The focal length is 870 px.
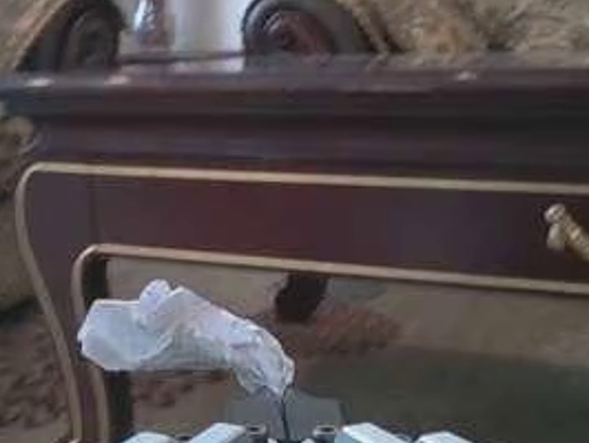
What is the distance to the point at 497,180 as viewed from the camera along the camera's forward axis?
2.645 feet

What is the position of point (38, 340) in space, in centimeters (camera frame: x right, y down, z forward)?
(-47.7, 22.1, 158.8)

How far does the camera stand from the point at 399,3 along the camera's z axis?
6.956 feet

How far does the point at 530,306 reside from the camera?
1.760 metres

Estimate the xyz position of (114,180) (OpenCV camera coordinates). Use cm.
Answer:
(-20.2, -4.6, 95.8)

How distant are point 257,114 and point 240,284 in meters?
1.108

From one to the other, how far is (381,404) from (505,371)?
0.818 feet

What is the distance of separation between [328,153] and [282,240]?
0.350 ft

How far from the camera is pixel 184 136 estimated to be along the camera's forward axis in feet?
2.985

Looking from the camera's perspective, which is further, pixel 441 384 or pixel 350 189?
pixel 441 384

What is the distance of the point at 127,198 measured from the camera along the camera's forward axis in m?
0.958

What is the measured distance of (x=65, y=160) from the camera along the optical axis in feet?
3.206

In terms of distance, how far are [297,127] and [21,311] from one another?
3.552ft

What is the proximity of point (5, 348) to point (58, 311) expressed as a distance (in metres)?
0.584

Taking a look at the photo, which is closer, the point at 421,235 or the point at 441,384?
the point at 421,235

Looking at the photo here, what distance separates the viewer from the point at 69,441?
3.536 ft

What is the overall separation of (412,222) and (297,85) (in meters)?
0.172

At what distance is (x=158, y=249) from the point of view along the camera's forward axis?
0.946m

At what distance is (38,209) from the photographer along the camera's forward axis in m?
1.007

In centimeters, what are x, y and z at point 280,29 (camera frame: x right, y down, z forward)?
(-3.7, -45.8, 207.2)
